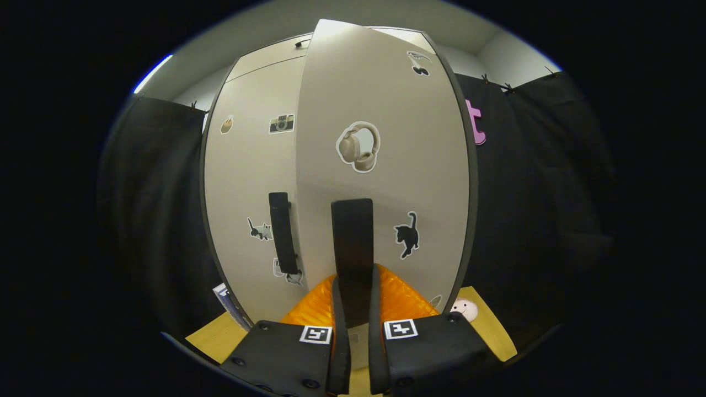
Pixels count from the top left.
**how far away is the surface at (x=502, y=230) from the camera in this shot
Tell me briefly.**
Roughly 66cm.

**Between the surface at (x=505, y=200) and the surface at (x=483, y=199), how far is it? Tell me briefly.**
About 14cm, straight-line.

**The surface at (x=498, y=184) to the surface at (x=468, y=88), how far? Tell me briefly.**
Somewhere around 62cm.

